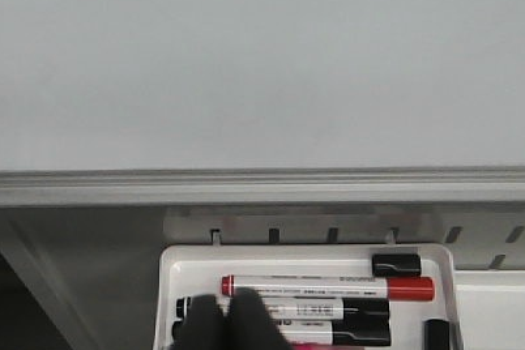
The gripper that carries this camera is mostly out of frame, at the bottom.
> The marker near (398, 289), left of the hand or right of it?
For the marker near (398, 289), it's right.
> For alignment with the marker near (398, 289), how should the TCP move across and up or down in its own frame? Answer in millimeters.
You'd move 118 mm right and 159 mm down.
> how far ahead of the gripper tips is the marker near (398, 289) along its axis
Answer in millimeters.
That'd be 275 mm.
